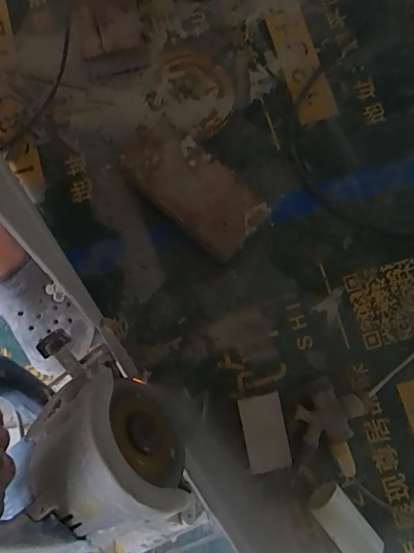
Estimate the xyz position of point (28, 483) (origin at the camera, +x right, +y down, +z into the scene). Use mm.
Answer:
(-131, 151, 299)

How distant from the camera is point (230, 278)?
623 mm

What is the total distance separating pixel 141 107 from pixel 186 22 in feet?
0.584

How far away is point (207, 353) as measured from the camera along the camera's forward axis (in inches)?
23.77

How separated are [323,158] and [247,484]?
1.642 ft

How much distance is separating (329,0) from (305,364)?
61.8cm

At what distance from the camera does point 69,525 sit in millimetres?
290

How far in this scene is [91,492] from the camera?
0.915 feet

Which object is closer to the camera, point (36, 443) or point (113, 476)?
point (113, 476)

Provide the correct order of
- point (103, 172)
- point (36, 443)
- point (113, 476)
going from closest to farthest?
point (113, 476), point (36, 443), point (103, 172)

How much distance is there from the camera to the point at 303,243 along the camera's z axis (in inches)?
24.79

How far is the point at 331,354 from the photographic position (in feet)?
1.970

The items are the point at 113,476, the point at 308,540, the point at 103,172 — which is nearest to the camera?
the point at 113,476

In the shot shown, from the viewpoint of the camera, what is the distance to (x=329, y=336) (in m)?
0.607

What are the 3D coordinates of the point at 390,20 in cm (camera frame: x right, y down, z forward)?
(31.7, -44.2, 70.4)

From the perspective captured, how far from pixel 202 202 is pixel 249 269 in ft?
0.409

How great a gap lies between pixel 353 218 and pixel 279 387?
284 millimetres

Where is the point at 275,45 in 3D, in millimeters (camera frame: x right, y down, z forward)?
(117, -395, 698)

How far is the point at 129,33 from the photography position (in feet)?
2.155

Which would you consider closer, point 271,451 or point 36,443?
point 36,443

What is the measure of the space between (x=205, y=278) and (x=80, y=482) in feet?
1.231

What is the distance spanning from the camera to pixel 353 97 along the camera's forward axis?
67.3cm

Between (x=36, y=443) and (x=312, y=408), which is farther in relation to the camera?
(x=312, y=408)
